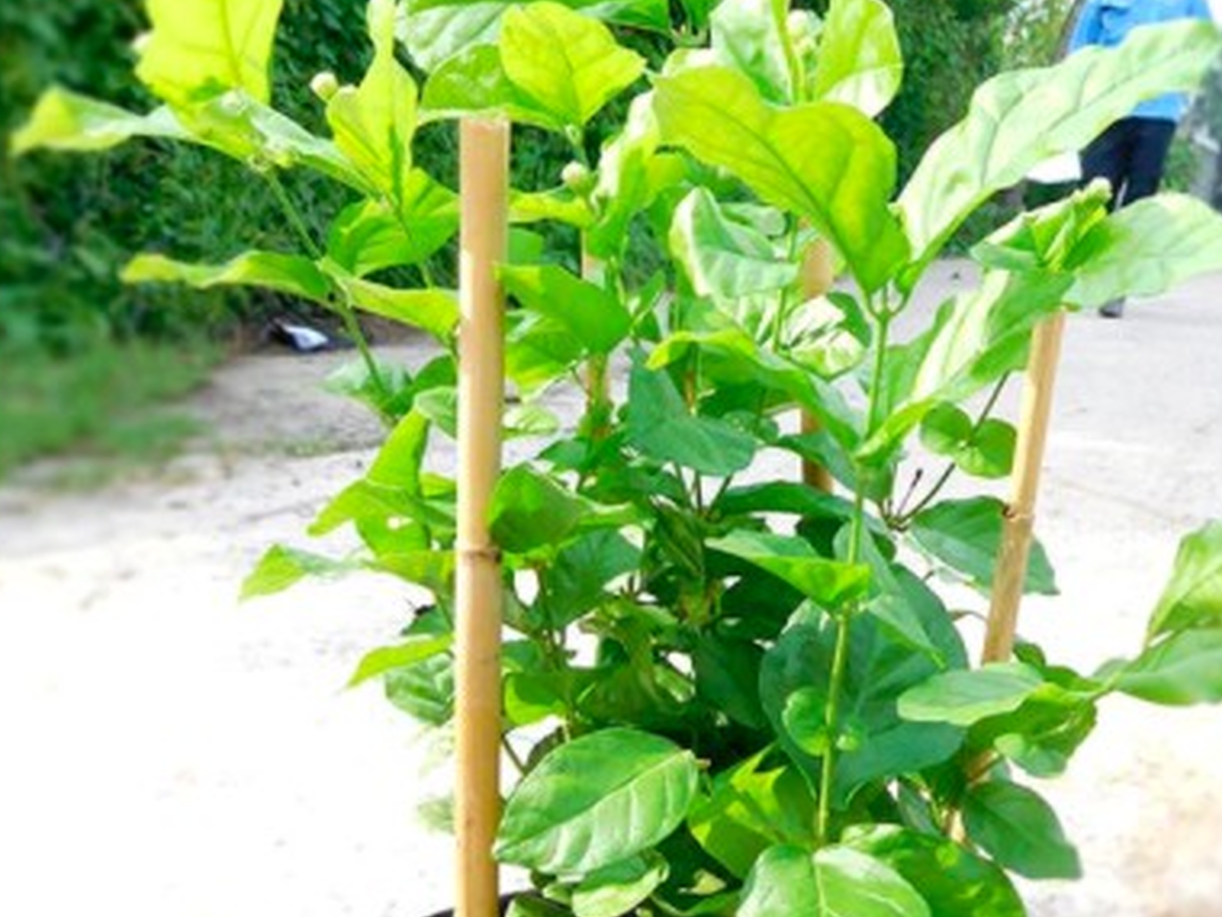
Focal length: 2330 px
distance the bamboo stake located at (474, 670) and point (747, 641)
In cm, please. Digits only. 12.4
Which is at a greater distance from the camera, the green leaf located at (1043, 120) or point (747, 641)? point (747, 641)
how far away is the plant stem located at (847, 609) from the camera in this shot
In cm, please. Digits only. 85.7
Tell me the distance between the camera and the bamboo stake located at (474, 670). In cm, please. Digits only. 89.8
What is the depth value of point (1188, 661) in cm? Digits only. 81.2
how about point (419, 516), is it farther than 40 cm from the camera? yep
